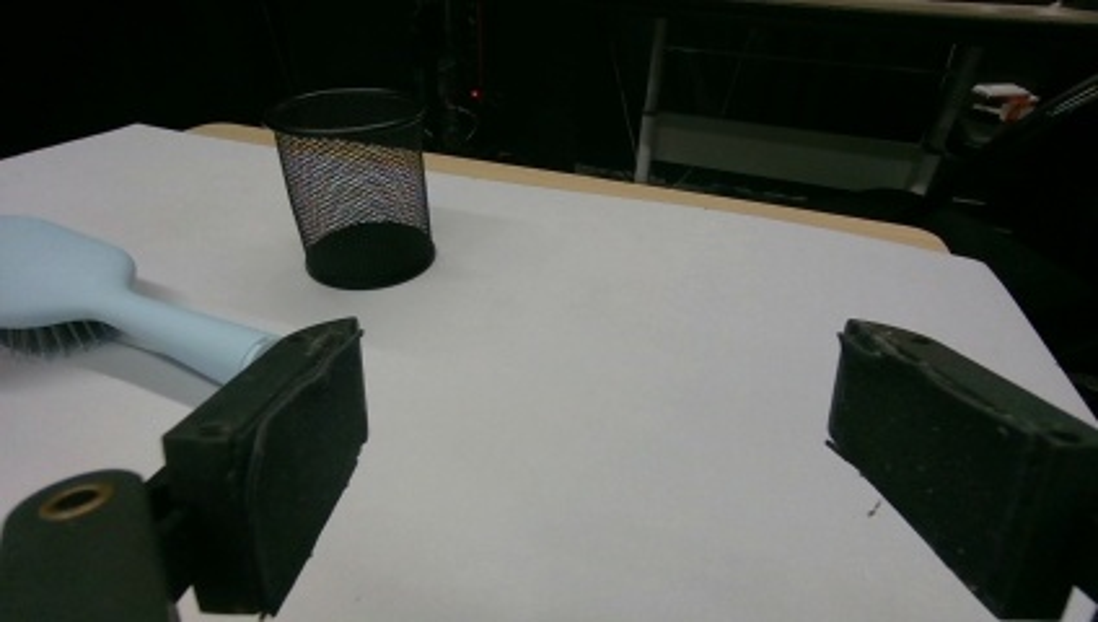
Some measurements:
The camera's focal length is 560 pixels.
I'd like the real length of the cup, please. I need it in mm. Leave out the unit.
128
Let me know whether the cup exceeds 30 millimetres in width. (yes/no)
Yes.
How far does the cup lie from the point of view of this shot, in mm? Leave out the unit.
305
